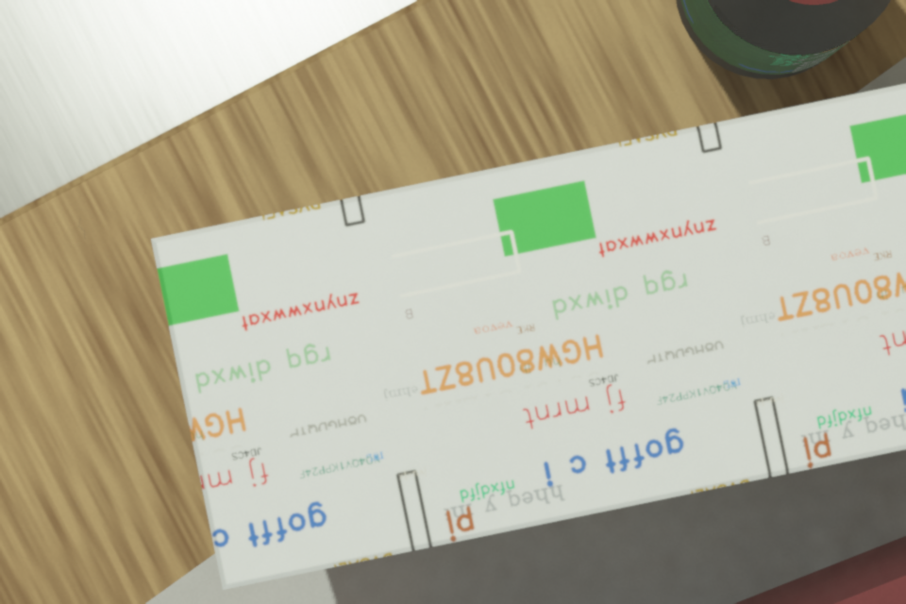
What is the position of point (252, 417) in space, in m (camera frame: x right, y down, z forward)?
(-0.032, 0.018, 0.511)

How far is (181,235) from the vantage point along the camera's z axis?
0.512 m

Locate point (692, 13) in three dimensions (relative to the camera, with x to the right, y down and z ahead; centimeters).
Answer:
(5.7, -6.8, 75.8)

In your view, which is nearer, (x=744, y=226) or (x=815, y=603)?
(x=744, y=226)

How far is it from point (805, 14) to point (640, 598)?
0.166m

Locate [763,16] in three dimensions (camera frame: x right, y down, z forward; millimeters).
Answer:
(68, -62, 700)

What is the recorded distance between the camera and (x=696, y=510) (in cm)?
78.5

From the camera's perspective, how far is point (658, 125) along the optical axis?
0.787 meters

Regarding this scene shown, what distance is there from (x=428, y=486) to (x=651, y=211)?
56 mm

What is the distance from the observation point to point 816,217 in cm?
51.1

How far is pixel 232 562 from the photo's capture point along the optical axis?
511 mm

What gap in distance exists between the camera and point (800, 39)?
2.310ft

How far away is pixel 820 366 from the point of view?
511 mm

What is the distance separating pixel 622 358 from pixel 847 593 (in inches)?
8.86

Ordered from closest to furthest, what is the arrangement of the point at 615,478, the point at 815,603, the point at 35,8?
the point at 615,478 < the point at 815,603 < the point at 35,8

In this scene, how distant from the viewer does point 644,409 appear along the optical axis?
0.511 meters

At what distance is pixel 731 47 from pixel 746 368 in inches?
9.57

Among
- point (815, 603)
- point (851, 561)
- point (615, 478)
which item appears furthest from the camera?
point (851, 561)

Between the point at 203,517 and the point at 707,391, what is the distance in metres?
0.296

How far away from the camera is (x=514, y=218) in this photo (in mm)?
511

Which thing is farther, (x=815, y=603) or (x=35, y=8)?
(x=35, y=8)

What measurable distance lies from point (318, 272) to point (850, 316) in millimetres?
85
